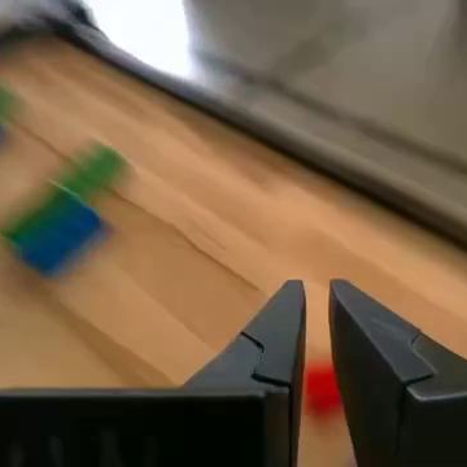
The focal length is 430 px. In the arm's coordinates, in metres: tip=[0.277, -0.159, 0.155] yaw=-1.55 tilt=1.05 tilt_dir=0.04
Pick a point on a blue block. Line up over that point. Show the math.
Blue block: at (56, 241)
Spot straight below the gripper: (314, 453)
Offset right in the image ≈ -0.191 m
Offset up in the image ≈ 0.143 m
Image right, in the arm's axes = (cos(yaw), sin(yaw)) = (cos(-1.55), sin(-1.55)) = (0.021, -1.000)
Image up, in the arm's axes = (-sin(yaw), cos(yaw)) = (1.000, 0.021)
Move = offset right · image right + offset up · image up = -0.191 · (0.021, -1.000) + 0.143 · (1.000, 0.021) = (0.139, 0.194) m
New position = tip + move = (0.277, -0.159) + (0.139, 0.194) = (0.416, 0.035) m
Length of the move = √(0.139² + 0.194²) = 0.239 m
Lined up to begin with (within 0.02 m)? 0.239 ≥ 0.02, so no
